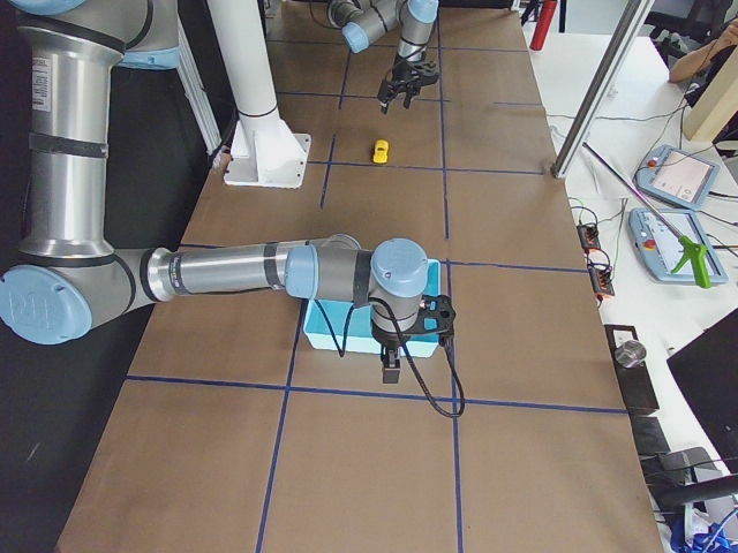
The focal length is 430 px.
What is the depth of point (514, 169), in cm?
146.3
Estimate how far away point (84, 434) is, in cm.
104.4
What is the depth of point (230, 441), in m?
0.952
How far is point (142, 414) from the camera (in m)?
0.989
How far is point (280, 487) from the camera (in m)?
0.901
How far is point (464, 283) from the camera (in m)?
1.196
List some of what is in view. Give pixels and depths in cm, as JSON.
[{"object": "orange black connector block", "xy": [601, 275], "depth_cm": 128.8}, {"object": "aluminium frame post", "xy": [600, 91], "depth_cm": 117.4}, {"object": "red fire extinguisher", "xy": [546, 16], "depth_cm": 199.1}, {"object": "green handled grabber tool", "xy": [695, 251], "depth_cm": 124.2}, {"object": "black box under cup", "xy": [637, 388], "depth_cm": 106.0}, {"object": "small metal cup", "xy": [631, 353], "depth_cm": 108.8}]
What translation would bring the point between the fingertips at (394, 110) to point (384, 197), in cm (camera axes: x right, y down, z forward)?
-3.0, 26.2, 6.3
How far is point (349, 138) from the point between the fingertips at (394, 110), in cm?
28.0
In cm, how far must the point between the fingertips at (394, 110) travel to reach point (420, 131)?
28.3
